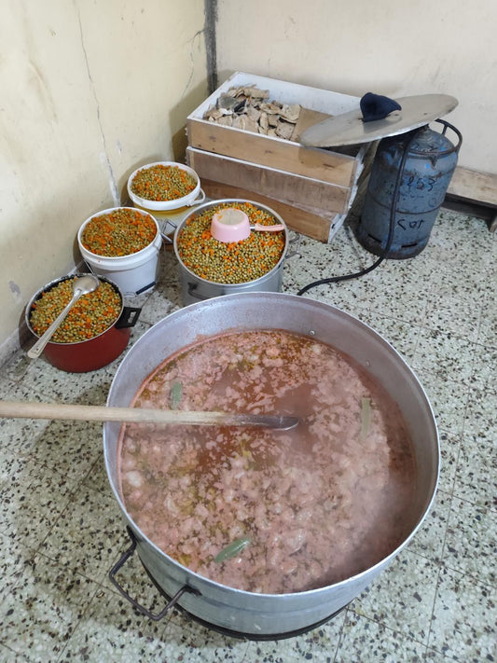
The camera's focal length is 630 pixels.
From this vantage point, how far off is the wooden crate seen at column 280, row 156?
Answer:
Around 6.6 feet
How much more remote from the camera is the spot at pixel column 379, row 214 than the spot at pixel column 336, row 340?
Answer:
Around 1.7 feet
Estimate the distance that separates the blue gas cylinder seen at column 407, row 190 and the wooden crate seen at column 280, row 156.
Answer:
Around 1.4 feet
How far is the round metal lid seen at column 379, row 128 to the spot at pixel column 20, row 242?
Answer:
Around 3.5 feet
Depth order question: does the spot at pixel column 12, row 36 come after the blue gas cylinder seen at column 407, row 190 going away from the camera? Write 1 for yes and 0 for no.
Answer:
0
